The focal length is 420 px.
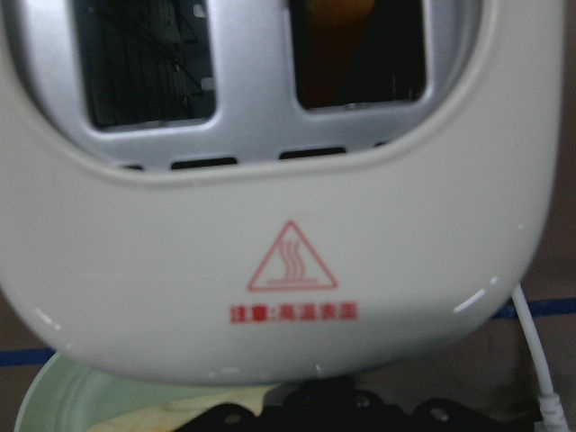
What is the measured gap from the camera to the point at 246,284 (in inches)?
3.30

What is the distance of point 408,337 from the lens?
0.088 m

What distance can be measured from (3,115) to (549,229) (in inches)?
10.47

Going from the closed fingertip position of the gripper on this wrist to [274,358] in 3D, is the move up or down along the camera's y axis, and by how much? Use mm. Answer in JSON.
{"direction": "up", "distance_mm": 30}

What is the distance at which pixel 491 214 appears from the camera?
0.084 m

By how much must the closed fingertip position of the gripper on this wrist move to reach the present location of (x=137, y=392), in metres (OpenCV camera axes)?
(-0.104, 0.047, 0.089)

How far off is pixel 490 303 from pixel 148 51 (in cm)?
11.9

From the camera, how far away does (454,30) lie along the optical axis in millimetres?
80

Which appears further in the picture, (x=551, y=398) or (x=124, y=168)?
(x=551, y=398)

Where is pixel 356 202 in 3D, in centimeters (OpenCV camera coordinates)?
(1.3, -0.2, 8.3)

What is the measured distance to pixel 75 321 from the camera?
0.285ft

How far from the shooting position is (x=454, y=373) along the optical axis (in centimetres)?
25.5

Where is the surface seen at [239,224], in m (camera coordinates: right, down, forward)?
(-0.011, 0.002, 0.083)

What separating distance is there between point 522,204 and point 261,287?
56 mm

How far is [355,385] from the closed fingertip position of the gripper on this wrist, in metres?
0.030

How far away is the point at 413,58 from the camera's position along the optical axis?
85 mm

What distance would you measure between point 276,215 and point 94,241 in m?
0.037

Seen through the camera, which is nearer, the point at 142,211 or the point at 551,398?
the point at 142,211

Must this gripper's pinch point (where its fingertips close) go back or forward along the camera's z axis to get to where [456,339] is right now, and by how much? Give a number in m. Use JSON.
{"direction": "back", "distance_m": 0.067}

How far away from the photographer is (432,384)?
0.841ft

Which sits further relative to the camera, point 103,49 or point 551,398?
point 551,398

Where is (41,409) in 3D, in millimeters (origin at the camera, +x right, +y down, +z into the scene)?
(-145, 113, 238)

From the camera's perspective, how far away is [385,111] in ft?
0.276

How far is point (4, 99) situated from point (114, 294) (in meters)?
0.044
